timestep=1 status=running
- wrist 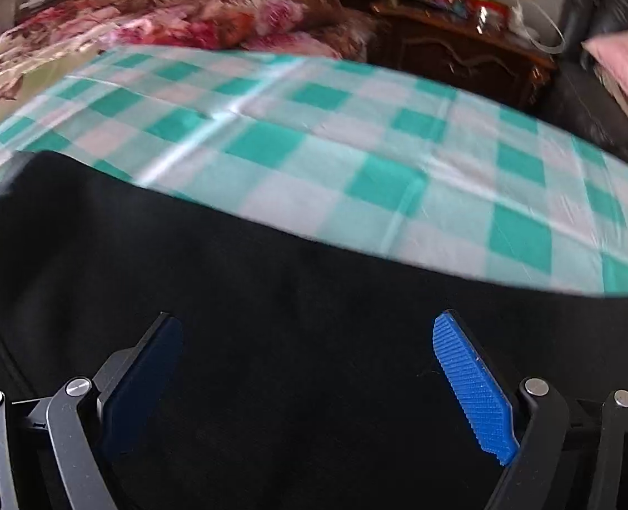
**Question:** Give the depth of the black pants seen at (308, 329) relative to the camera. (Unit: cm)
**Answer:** 17.3 cm

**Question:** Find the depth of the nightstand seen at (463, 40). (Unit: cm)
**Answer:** 76.2 cm

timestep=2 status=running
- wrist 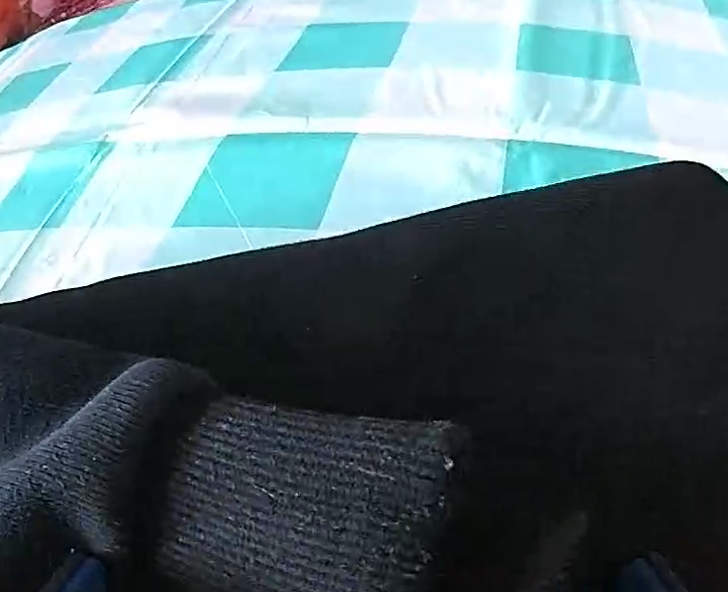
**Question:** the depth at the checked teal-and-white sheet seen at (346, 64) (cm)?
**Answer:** 27.6 cm

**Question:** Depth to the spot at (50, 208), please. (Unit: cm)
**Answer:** 24.0 cm

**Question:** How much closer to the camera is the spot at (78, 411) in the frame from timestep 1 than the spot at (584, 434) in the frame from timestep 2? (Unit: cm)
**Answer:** 5.6 cm

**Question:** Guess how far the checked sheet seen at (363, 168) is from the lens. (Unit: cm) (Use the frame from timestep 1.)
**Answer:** 26.6 cm

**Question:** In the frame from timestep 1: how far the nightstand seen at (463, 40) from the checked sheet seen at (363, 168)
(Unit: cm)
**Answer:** 82.0 cm

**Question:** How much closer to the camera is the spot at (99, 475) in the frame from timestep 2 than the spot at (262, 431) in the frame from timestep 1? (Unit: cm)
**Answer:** 4.9 cm

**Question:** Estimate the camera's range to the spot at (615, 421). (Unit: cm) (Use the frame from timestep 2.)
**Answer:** 11.7 cm

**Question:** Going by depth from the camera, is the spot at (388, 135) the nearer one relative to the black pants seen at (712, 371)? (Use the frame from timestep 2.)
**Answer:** no

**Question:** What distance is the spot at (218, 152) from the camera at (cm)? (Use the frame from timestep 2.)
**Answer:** 24.0 cm

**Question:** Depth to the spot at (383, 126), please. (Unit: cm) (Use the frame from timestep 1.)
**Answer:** 31.0 cm

